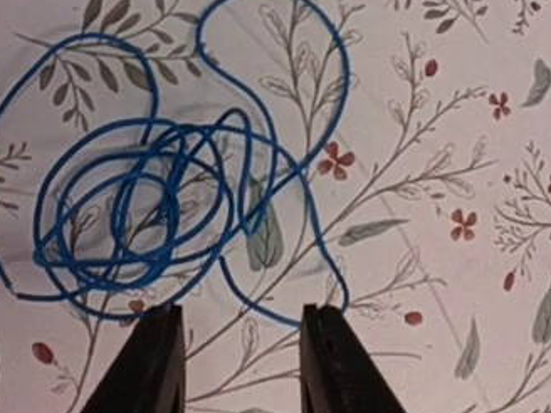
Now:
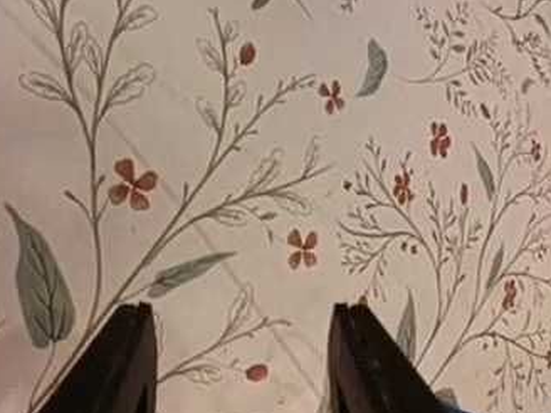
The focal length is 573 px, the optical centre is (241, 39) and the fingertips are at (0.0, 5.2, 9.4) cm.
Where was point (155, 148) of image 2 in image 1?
[354, 135]
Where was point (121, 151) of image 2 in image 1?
[329, 136]
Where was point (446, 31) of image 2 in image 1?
out of view
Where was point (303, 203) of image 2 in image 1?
[467, 189]
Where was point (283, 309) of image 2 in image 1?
[441, 271]
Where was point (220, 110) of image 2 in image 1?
[406, 110]
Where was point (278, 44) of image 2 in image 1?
[456, 61]
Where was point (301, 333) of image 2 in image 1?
[454, 293]
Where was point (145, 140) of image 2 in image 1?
[347, 129]
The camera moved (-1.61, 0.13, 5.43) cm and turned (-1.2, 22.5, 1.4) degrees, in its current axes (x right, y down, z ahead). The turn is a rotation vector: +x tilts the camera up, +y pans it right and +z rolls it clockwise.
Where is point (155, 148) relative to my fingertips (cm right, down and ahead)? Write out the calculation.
In image 1: (354, 135)
Lens distortion: too large to triangulate
Depth by eye ~ 15.1 cm
Right of the camera = (x - centre x) * depth / focal length = (155 - 241) * 15.1 / 573 = -2.3 cm
Down from the camera = (y - centre y) * depth / focal length = (148 - 39) * 15.1 / 573 = 2.9 cm
From the fingertips = (right, down, depth) - fingertips = (-2.3, 2.9, 15.1) - (0.0, 5.2, 9.4) = (-2.3, -2.3, 5.7) cm
Between the fingers? no
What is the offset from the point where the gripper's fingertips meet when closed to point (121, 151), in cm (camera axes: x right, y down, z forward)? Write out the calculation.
In image 1: (329, 136)
Lens distortion: too large to triangulate
Depth by eye ~ 14.5 cm
Right of the camera = (x - centre x) * depth / focal length = (121 - 241) * 14.5 / 573 = -3.0 cm
Down from the camera = (y - centre y) * depth / focal length = (151 - 39) * 14.5 / 573 = 2.8 cm
From the fingertips = (right, down, depth) - fingertips = (-3.0, 2.8, 14.5) - (0.0, 5.2, 9.4) = (-3.0, -2.4, 5.1) cm
Between the fingers? no
